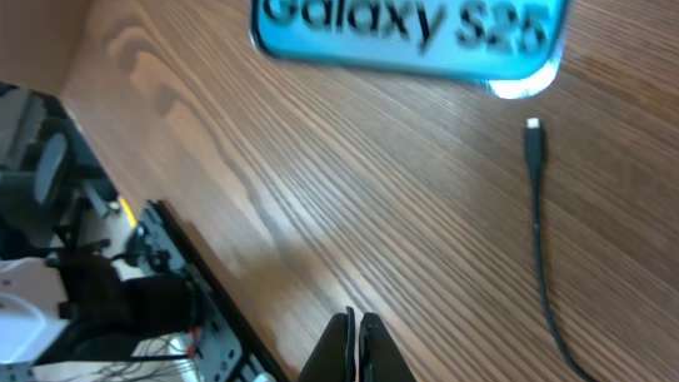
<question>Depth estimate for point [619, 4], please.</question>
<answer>approximately 9.6 inches</answer>
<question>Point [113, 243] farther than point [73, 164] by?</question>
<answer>approximately 35.2 inches</answer>
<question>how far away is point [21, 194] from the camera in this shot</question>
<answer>approximately 84.7 inches</answer>
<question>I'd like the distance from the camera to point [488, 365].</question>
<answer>approximately 11.1 inches</answer>
